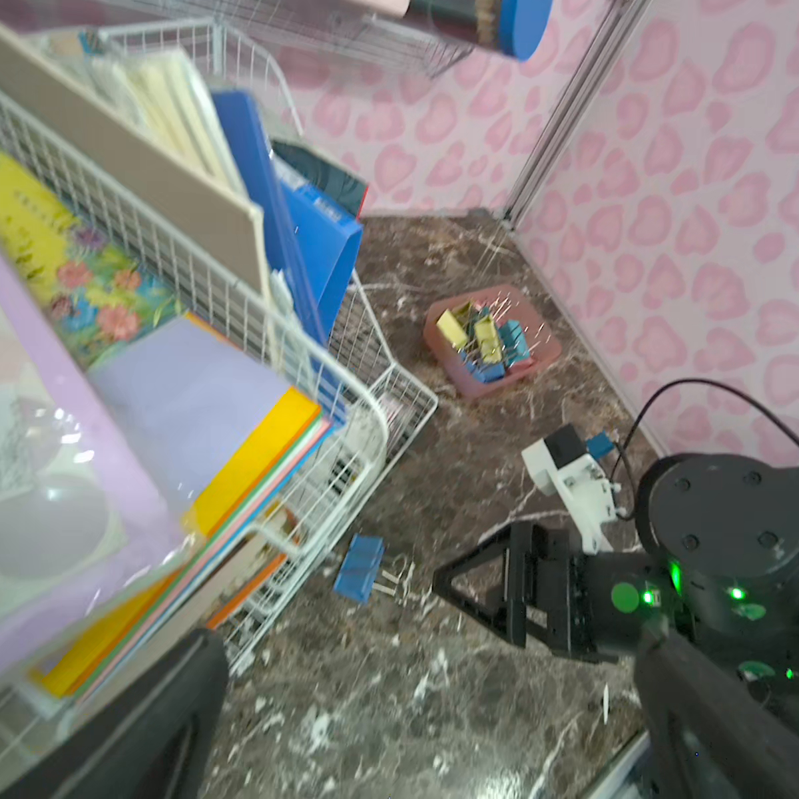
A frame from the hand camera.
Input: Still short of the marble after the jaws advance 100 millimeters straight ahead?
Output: Yes.
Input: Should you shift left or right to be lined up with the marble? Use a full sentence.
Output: To center on the marble, the arm must translate left.
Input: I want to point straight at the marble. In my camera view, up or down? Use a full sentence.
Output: In this camera frame, the fingers aim at the marble once they move down.
